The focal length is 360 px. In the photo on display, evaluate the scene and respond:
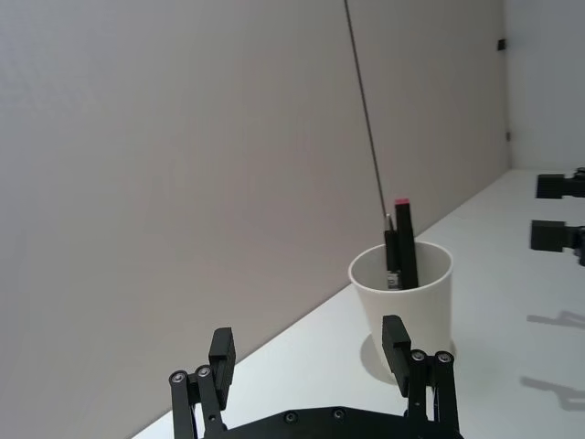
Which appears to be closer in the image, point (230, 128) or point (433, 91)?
point (230, 128)

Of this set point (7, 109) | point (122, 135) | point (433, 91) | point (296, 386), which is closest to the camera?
point (7, 109)

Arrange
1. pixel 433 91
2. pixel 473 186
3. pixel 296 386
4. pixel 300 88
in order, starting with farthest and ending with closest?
pixel 473 186 → pixel 433 91 → pixel 300 88 → pixel 296 386

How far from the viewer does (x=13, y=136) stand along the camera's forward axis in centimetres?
26.9

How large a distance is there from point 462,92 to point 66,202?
2.015 feet

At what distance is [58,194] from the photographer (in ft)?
0.954

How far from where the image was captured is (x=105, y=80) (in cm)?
30.2

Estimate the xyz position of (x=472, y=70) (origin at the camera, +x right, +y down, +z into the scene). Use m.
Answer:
(0.315, -0.252, 0.631)

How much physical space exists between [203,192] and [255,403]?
21.3 cm

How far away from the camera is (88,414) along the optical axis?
0.322 m

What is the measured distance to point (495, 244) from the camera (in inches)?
20.61

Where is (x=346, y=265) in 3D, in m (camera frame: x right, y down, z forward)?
(0.074, 0.073, 0.507)

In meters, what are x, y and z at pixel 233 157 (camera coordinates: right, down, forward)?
(-0.064, -0.059, 0.382)

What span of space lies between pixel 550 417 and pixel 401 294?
5.97 inches

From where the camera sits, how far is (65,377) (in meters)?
0.308

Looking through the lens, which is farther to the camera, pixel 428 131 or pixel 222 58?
pixel 428 131

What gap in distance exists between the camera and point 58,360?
11.95 inches

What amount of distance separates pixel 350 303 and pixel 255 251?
147 mm

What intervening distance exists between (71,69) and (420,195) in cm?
50.2

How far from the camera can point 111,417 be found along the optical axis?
13.14 inches

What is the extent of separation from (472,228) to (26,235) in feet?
1.919

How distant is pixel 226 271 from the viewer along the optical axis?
39.3 cm
